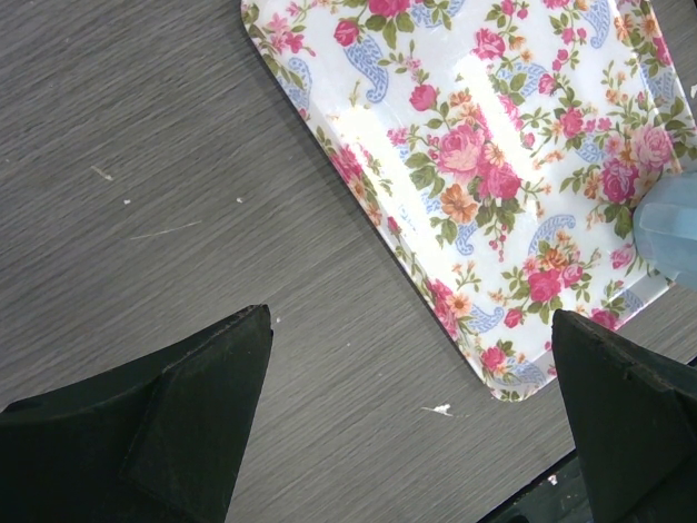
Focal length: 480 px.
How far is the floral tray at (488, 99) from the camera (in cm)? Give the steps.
Actual size ≈ 21.3 cm
Edge pixels: (363, 208), (653, 15)
Size in the image = √((653 - 363)² + (208 - 15)²) = 348 px
Distance from the camera = focal length · actual size / size in the image = 480 · 21.3 / 348 = 29.4 cm
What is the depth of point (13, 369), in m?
0.252
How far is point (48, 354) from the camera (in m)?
0.255
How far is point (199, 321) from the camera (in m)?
0.273
